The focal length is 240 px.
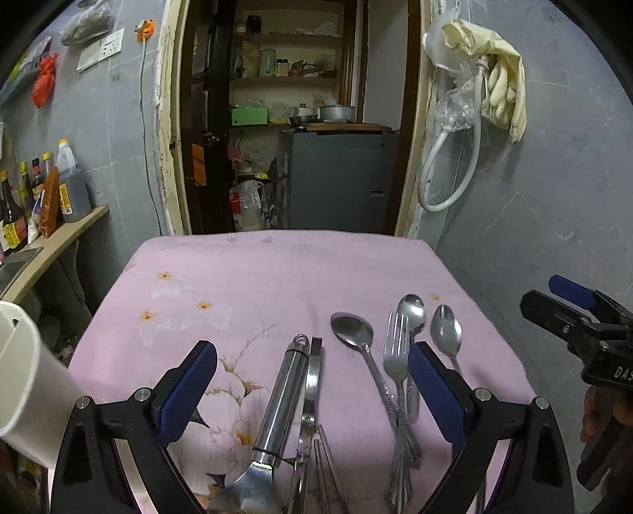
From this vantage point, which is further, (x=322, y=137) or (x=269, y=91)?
(x=269, y=91)

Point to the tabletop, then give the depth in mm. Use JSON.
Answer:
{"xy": [245, 269], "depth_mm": 281}

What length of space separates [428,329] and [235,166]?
1579 millimetres

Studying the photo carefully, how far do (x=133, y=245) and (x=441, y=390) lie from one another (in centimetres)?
81.2

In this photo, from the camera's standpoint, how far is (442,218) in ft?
2.277

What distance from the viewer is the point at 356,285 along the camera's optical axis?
279 mm

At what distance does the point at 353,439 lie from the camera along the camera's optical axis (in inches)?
5.60

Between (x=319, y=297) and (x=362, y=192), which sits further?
(x=362, y=192)

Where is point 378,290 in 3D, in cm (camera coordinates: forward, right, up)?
(27.6, 7.5, -1.7)

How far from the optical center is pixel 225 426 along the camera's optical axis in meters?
0.142

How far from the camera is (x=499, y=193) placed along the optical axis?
1.486 ft

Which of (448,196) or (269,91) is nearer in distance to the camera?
(448,196)

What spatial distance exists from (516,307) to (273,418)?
58.1 cm

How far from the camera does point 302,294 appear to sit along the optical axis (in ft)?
0.850

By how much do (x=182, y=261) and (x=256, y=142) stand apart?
168.4cm

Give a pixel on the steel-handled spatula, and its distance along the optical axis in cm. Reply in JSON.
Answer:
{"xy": [277, 399], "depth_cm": 16.0}

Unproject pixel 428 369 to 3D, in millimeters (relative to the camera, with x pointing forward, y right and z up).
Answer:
(89, 48, -39)

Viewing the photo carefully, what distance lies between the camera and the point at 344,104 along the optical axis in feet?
4.633

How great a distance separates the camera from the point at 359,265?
310 millimetres
